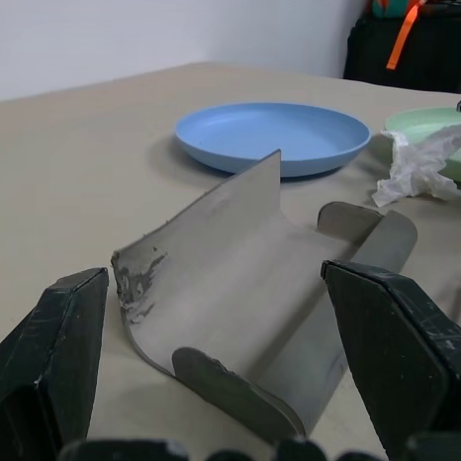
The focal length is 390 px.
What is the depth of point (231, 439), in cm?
14.4
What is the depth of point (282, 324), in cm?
19.0
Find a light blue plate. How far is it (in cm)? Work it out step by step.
Pixel: (328, 143)
Edge pixels: (176, 132), (365, 146)
Size in the image = √((365 − 176)² + (146 − 132)²) = 190 px
Physical size ≈ 17.5 cm
Distance from the camera = focal length × physical size / size in the image = 390 × 17.5 / 190 = 35.9 cm
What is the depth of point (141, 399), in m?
0.161
